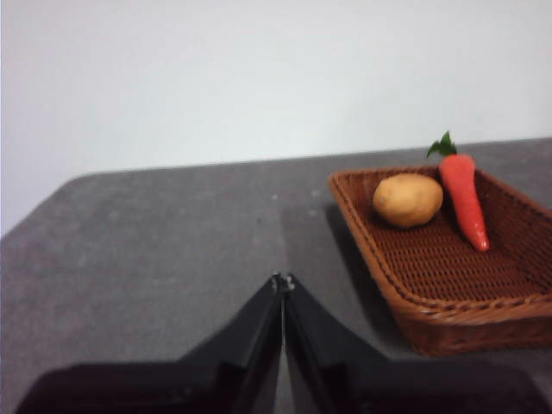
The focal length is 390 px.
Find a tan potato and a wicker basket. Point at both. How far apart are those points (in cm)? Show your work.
Tan potato: pixel (407, 200), depth ≈ 43.0 cm
Wicker basket: pixel (506, 304), depth ≈ 25.5 cm
Offset across the image ≈ 7.1 cm
Depth offset = 43.0 − 25.5 = 17.5 cm
Distance = √(offset across the image² + depth offset²) = √(7.1² + 17.5²) = 18.9 cm
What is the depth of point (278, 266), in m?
0.422
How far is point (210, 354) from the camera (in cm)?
8.1
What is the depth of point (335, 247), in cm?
45.4
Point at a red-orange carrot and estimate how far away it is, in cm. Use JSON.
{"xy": [457, 168], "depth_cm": 47.1}
